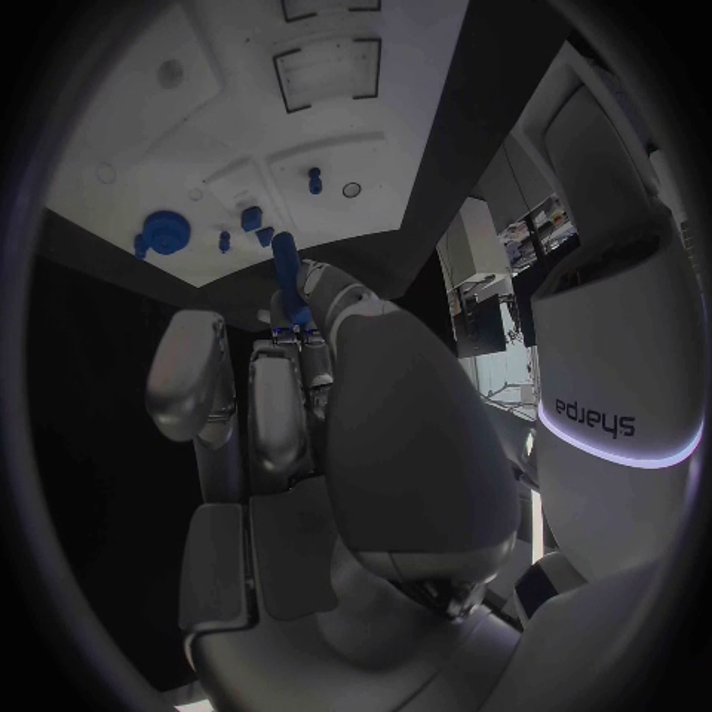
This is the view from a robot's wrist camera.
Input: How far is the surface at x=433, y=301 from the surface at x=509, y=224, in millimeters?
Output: 726 millimeters
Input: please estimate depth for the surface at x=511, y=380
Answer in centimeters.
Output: 291 centimeters
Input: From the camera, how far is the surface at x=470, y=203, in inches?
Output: 49 inches
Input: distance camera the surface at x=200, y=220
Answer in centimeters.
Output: 17 centimeters
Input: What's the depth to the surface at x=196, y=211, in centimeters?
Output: 16 centimeters
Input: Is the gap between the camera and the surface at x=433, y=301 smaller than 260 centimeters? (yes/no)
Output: yes
